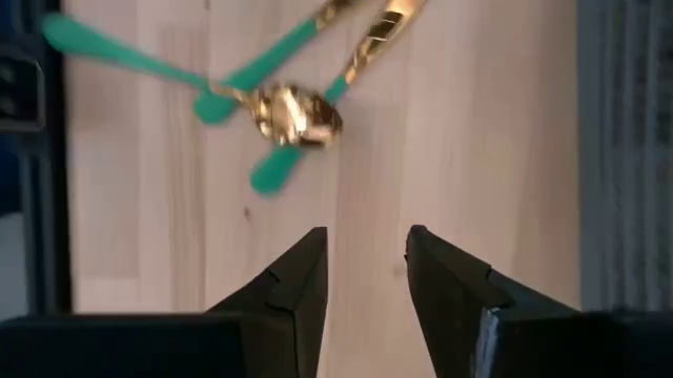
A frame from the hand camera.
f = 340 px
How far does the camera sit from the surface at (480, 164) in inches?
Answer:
10.1
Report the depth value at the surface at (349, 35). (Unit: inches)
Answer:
9.4
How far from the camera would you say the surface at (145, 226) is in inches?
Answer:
9.6
